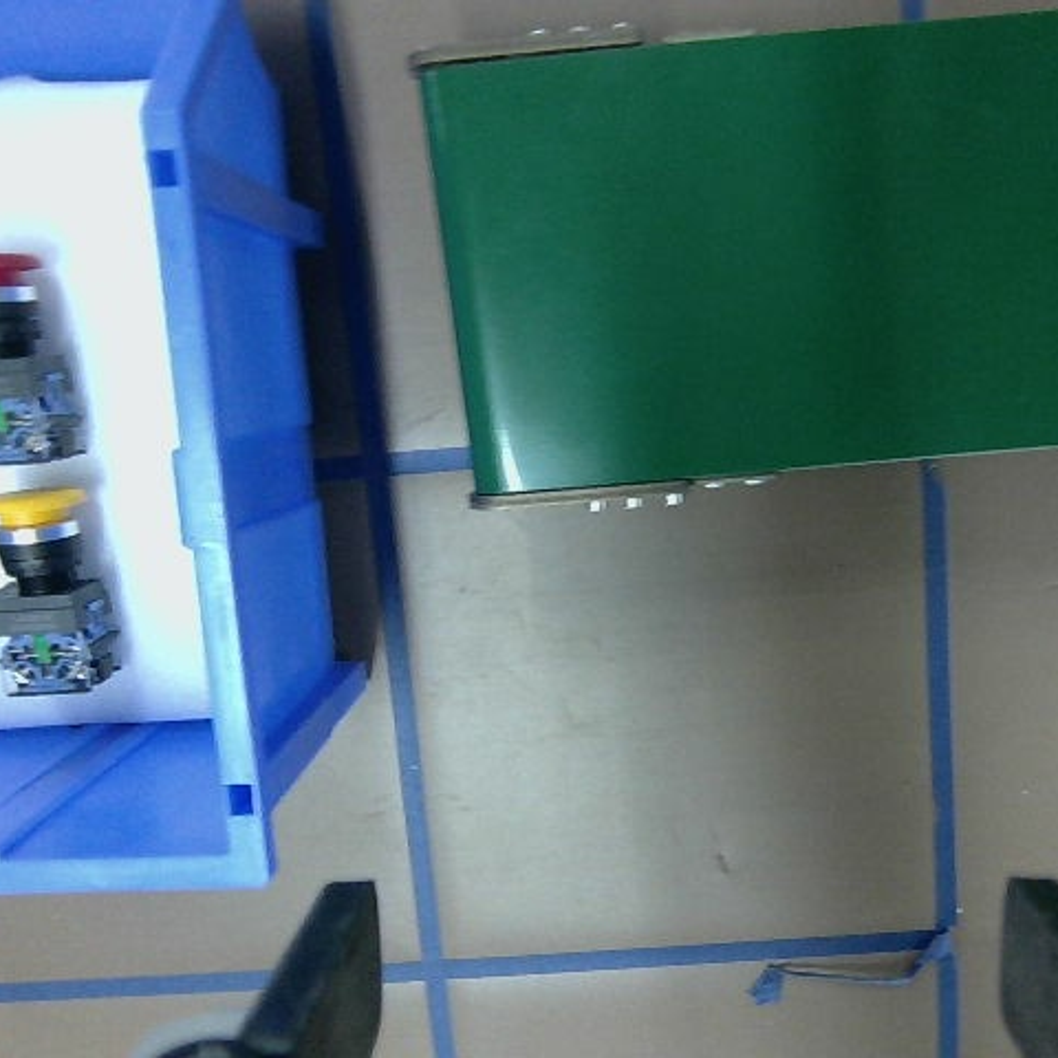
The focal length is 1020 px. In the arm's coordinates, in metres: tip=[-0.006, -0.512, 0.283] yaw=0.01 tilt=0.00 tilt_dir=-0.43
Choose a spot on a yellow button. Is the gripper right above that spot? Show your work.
Yellow button: pixel (34, 508)
Spot straight below the gripper: (651, 587)
Offset right in the picture ≈ -0.233 m
Offset up in the picture ≈ 0.046 m
Picture right, in the arm's axes = (cos(yaw), sin(yaw)) = (cos(0.01), sin(0.01)) = (1.000, 0.010)
Picture up, in the arm's axes = (-sin(yaw), cos(yaw)) = (-0.010, 1.000)
Move = offset right × picture right + offset up × picture up = -0.233 × (1.000, 0.010) + 0.046 × (-0.010, 1.000) = (-0.233, 0.044) m
New position = tip + move = (-0.006, -0.512) + (-0.233, 0.044) = (-0.239, -0.468) m
Distance to move = √((-0.233)² + 0.044²) = 0.237 m
Lined up (within 0.02 m)? 0.237 ≥ 0.02, so no
